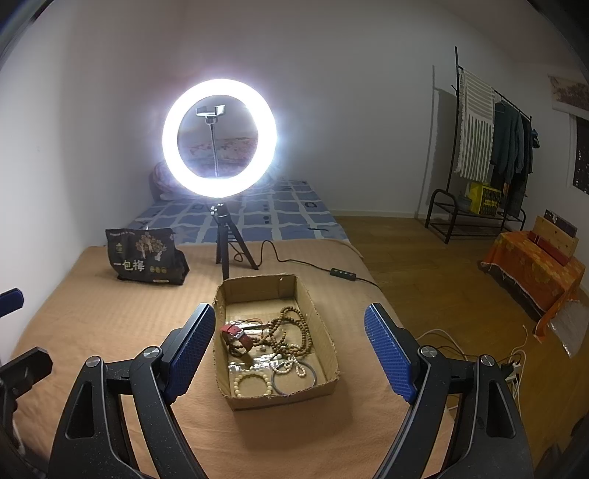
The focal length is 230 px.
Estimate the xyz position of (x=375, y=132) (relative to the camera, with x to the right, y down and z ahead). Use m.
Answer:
(0.687, -0.902, 1.564)

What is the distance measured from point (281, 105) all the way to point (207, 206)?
944 millimetres

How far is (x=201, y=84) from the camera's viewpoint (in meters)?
0.342

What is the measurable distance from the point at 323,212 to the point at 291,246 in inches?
15.52

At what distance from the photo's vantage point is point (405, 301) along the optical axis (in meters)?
0.959

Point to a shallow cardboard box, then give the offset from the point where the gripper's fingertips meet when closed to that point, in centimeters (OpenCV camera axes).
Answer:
(324, 342), offset (5.4, 12.1, 20.8)

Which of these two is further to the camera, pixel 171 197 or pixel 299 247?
pixel 171 197

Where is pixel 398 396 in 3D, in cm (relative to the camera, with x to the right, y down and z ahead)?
(17.4, 24.5, 27.4)

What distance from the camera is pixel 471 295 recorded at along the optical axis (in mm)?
936

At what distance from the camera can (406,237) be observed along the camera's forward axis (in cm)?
158.3

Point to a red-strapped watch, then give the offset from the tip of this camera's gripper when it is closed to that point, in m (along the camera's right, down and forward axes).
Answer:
(237, 337), offset (-0.083, 0.108, 0.196)

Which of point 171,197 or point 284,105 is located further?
point 284,105

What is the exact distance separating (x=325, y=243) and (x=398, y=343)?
2.187ft

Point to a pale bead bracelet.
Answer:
(252, 383)

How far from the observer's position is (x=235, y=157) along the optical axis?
1.115 m

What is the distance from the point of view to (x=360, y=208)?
74.43 inches

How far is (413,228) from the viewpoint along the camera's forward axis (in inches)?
68.16

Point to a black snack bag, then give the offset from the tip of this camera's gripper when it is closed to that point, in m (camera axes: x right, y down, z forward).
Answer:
[143,258], offset (-0.374, -0.002, 0.361)

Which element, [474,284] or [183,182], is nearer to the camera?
[183,182]

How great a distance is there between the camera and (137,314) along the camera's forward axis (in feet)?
1.338

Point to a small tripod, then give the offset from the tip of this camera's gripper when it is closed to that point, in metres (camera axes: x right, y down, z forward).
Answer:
[223,232], offset (-0.154, -0.065, 0.376)

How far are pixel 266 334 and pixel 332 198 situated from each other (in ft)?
5.176

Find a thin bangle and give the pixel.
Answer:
[294,379]
